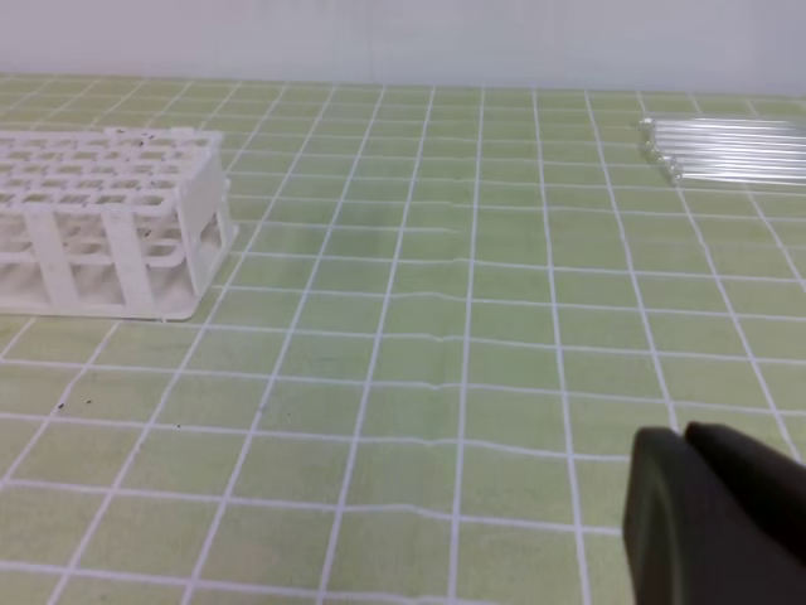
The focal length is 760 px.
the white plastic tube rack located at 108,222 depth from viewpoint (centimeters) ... 38.4
